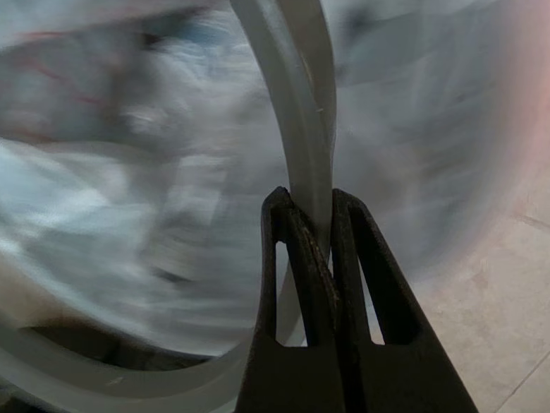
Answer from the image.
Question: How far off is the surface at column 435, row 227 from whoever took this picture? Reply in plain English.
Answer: Around 47.3 centimetres.

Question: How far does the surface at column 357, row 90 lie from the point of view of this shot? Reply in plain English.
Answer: It's about 42.6 centimetres away.

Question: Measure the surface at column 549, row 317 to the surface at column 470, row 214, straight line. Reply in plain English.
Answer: Roughly 15.9 centimetres in a straight line.

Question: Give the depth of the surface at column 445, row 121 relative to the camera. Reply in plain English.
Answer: Estimated at 42.1 centimetres.

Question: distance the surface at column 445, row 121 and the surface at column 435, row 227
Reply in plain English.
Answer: approx 11.4 centimetres

